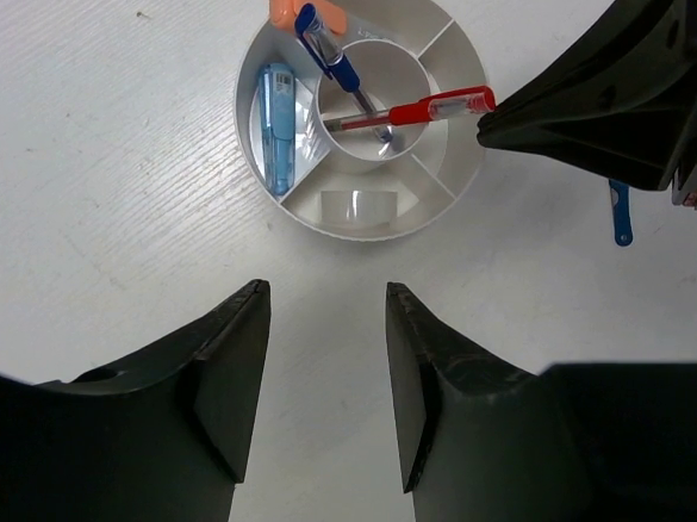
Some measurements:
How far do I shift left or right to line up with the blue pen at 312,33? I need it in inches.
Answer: Left 0.3 in
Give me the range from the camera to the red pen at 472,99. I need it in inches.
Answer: 8.3 in
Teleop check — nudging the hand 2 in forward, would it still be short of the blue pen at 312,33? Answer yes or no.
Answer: Yes
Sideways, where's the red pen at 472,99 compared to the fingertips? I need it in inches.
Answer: Right 2.5 in
